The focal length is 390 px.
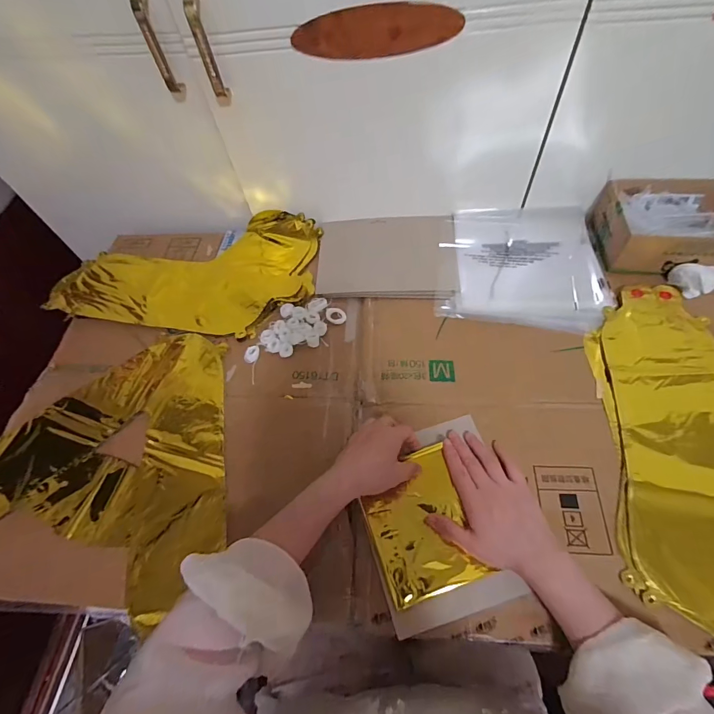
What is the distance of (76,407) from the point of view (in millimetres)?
557

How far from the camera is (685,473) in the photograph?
44.1 centimetres

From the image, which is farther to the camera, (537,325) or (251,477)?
(537,325)

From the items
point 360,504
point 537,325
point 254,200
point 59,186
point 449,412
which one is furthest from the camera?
point 59,186

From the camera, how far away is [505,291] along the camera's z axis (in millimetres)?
591

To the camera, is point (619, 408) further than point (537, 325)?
No

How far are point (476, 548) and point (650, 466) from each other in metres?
0.23

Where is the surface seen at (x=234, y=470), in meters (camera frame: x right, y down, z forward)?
(-0.152, 0.141, 0.485)

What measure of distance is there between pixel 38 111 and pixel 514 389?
0.86 meters

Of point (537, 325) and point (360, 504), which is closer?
point (360, 504)

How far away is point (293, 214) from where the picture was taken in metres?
0.68

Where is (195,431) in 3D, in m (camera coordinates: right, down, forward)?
(-0.212, 0.097, 0.514)

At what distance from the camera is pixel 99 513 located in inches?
18.63

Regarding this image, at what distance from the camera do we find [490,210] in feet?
2.20

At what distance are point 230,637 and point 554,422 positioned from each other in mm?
414

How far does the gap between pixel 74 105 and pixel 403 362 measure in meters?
0.68

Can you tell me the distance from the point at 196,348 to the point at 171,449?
0.493 feet

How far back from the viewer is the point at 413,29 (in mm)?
456

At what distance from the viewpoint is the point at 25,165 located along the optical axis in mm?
719

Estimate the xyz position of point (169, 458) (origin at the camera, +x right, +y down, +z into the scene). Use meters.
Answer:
(-0.236, 0.127, 0.492)

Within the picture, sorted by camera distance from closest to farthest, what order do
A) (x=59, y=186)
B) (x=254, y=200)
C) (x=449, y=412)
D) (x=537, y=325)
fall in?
(x=449, y=412)
(x=537, y=325)
(x=254, y=200)
(x=59, y=186)

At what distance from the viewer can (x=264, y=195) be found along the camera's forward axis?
65.6cm

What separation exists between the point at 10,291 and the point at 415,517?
100.1 centimetres
